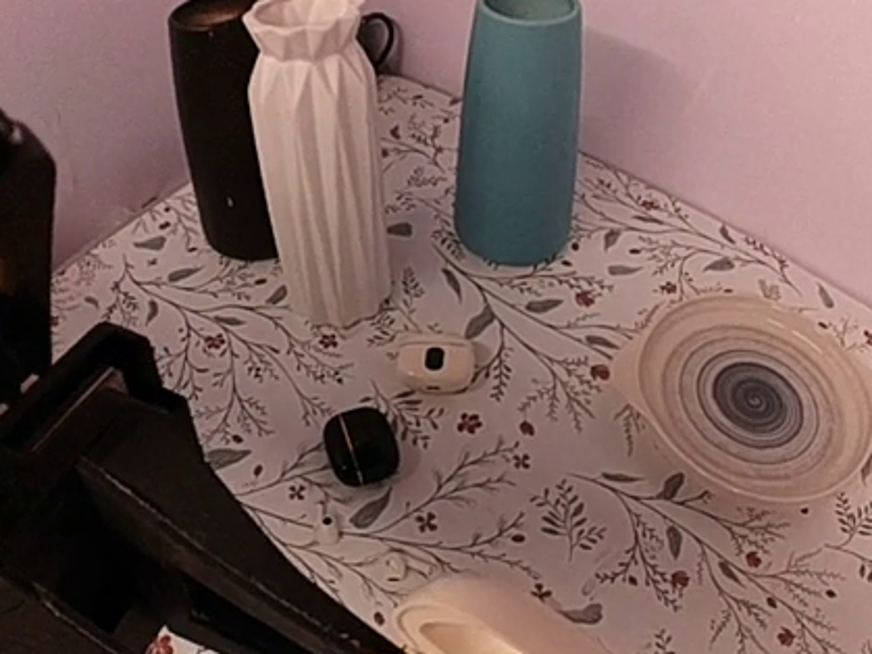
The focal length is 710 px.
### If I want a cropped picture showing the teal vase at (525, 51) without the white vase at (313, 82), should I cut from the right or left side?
Left

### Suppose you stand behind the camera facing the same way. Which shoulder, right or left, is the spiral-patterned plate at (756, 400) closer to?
Right

